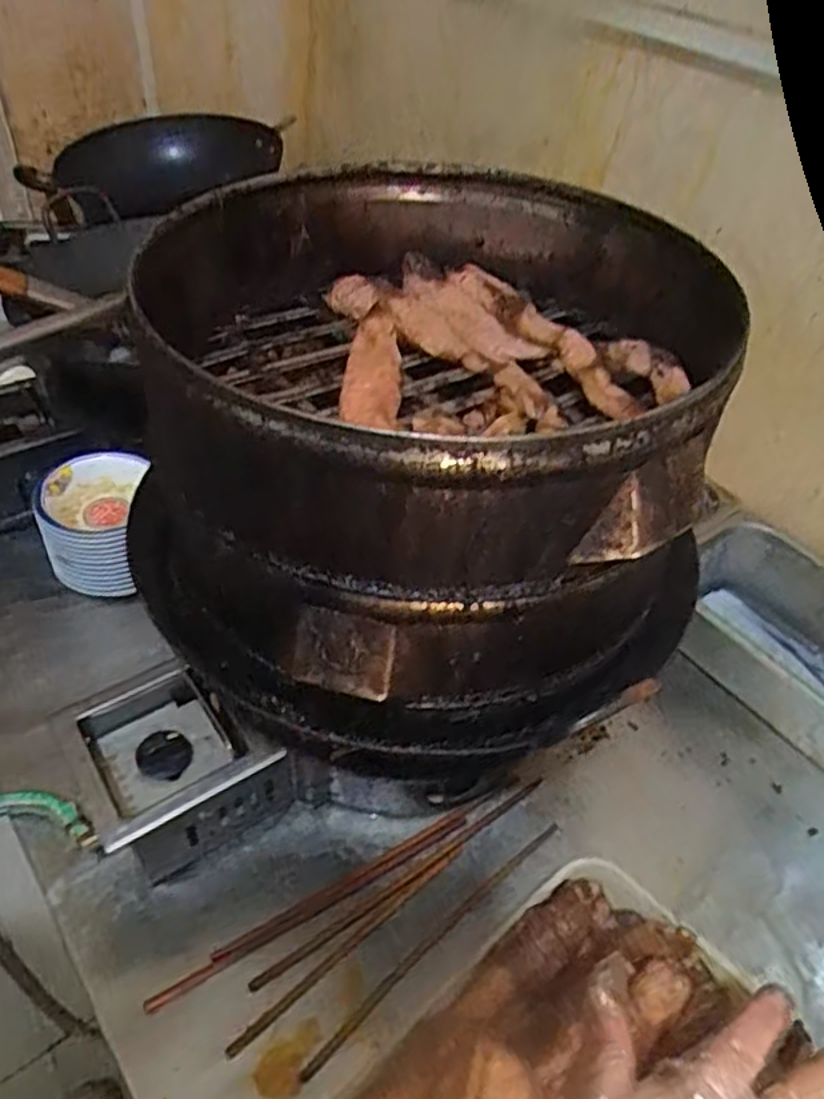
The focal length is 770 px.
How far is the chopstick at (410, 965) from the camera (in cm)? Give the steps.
Endpoints: (548, 825), (298, 1079)
Actual size ≈ 29.2 cm
Size in the image = √((548 - 298)² + (1079 - 825)²) = 356 px
Distance = focal length × actual size / size in the image = 770 × 29.2 / 356 = 63.2 cm
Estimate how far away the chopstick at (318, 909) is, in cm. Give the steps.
Endpoints: (143, 1006), (466, 816)
Actual size ≈ 31.2 cm
Size in the image = √((466 - 143)² + (1006 - 816)²) = 375 px
Distance = focal length × actual size / size in the image = 770 × 31.2 / 375 = 64.1 cm
